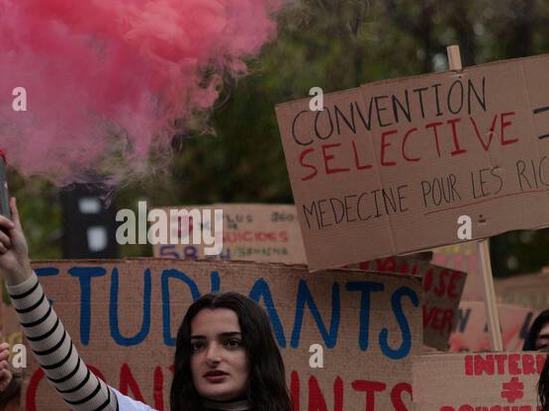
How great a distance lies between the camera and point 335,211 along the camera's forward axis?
18.6ft

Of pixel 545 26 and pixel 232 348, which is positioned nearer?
pixel 232 348

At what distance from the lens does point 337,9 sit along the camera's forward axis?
9367 millimetres

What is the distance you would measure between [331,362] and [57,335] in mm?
1453

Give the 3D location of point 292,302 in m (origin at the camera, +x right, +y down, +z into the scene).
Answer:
(0.06, 0.33, 5.71)

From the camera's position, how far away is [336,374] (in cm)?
568

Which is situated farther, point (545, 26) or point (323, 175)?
point (545, 26)

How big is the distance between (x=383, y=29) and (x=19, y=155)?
8772 mm

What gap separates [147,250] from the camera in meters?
14.1

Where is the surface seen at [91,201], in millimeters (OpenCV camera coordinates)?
(-1183, -30, 10746)

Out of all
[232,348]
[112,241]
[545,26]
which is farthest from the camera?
[545,26]

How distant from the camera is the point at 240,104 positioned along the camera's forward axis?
14.3 meters

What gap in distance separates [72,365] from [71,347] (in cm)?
6

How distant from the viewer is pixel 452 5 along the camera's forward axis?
44.0ft

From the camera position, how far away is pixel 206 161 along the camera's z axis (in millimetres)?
15294

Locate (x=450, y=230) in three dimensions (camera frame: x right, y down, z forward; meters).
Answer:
(0.59, 0.09, 5.66)

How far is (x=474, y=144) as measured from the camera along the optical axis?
5.73 meters

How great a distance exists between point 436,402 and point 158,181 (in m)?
1.58

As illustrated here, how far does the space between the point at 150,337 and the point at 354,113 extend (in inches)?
41.1

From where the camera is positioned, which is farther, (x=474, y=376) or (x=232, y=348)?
(x=474, y=376)

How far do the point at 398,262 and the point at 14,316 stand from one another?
5.05 feet

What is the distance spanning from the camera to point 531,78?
5.73 m

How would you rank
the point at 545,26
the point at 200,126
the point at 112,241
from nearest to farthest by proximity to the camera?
the point at 200,126 → the point at 112,241 → the point at 545,26
